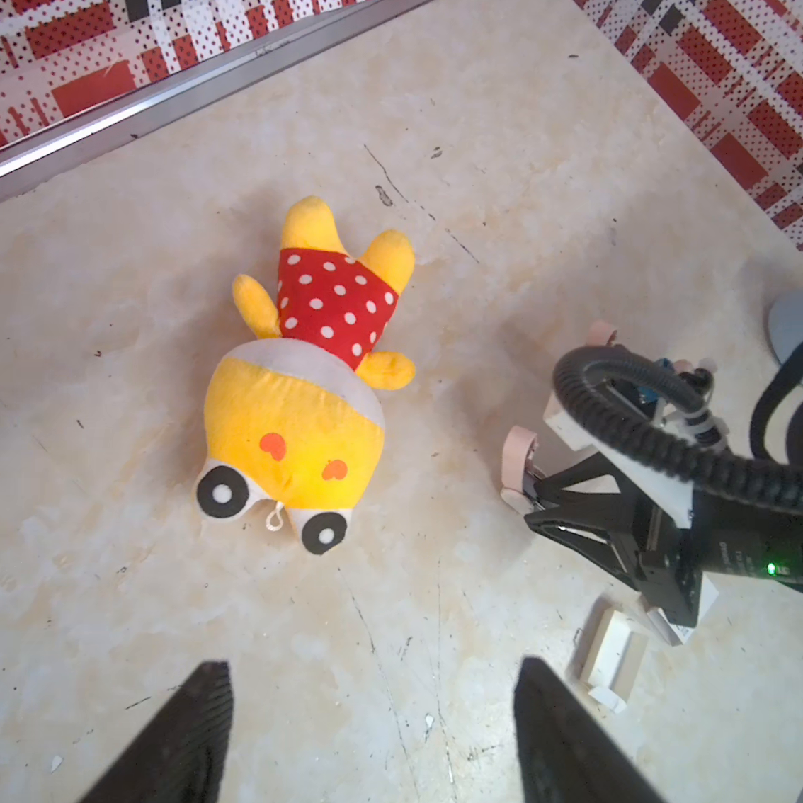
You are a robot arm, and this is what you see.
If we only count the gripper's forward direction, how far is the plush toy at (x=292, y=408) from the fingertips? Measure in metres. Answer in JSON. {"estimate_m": 0.187}
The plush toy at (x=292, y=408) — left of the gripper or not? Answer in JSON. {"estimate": true}
